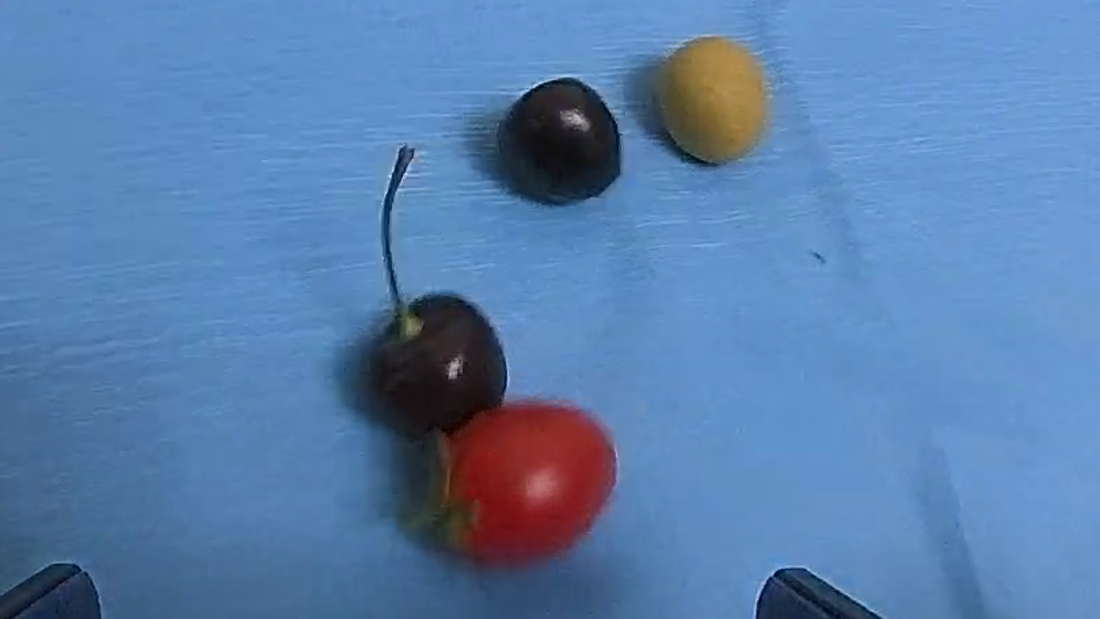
which direction does the red tomato at (x=525, y=482) need to be dragged to reach the yellow fruit at (x=715, y=99), right or left?
A) left
B) right
Answer: B
What horizontal direction, left or right, takes the yellow fruit at (x=715, y=99) to the dark cherry at (x=440, y=364) in this picture?
A) right
B) left
Answer: B
Is the 4.3 cm opening of the gripper wide enough for the dark grape at (x=562, y=140)?
A) No
B) Yes
Answer: B
In image coordinates, must the red tomato at (x=525, y=482) move up or down to reach the dark grape at (x=562, y=140)?
A) down
B) up
Answer: B
Which direction in the image, down or up, should the dark cherry at (x=440, y=364) be moved toward the dark grape at (x=562, y=140)?
A) down
B) up
Answer: B
Assuming the yellow fruit at (x=715, y=99) stays put, should the red tomato at (x=525, y=482) be carried down or up in the picture to reach it?
A) up
B) down
Answer: A
